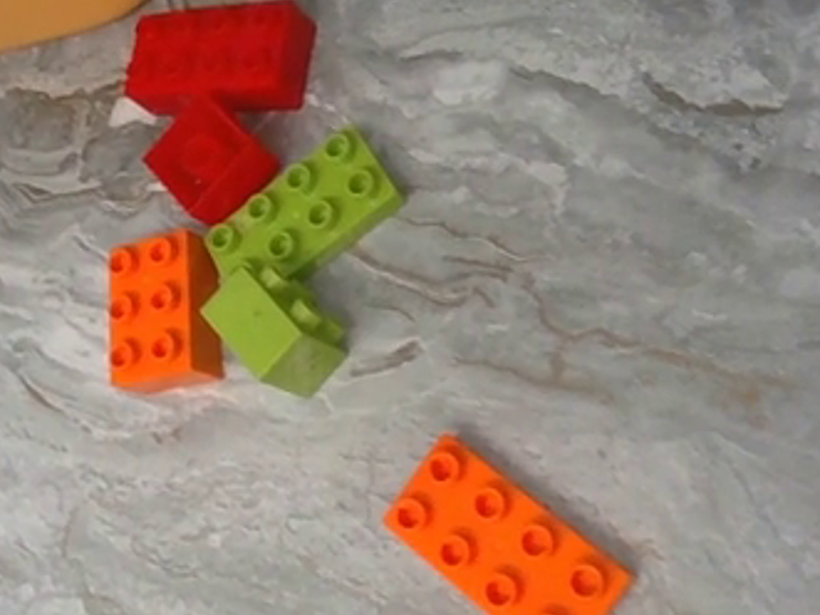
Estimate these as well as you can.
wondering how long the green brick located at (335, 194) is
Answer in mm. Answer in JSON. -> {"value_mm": 59}
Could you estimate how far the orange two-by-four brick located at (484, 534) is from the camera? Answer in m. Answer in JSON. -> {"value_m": 0.260}
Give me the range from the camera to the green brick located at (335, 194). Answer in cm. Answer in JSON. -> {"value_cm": 30.5}
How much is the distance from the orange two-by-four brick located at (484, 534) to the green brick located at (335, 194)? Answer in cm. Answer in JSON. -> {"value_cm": 11.4}
